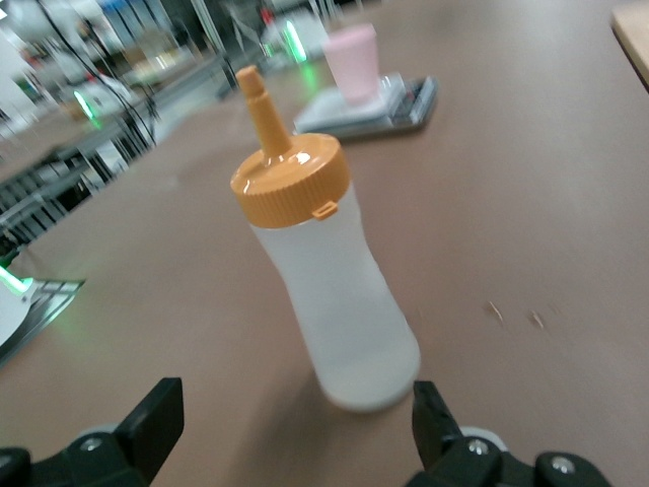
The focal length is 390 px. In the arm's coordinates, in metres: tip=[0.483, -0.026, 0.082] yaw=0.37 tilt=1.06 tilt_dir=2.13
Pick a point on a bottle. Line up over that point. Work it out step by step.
Bottle: at (325, 275)
Spot straight below the gripper: (358, 470)
Gap right in the picture ~ 0.018 m, after correcting for the viewing angle (in raw pixels, the point is left of the landing spot)
Gap up in the picture ~ 0.043 m
Picture right, in the arm's axes = (cos(yaw), sin(yaw)) = (cos(0.37), sin(0.37)) = (0.932, 0.362)
Picture up, in the arm's axes = (-sin(yaw), cos(yaw)) = (-0.362, 0.932)
Move = gap right * picture right + gap up * picture up = 0.018 * (0.932, 0.362) + 0.043 * (-0.362, 0.932) = (0.001, 0.047) m
Goal = tip + move = (0.483, -0.026) + (0.001, 0.047) = (0.484, 0.021) m
Distance to move = sqrt(0.001**2 + 0.047**2) = 0.047 m
Lined up to begin with (within 0.02 m)? 0.047 >= 0.02, so no
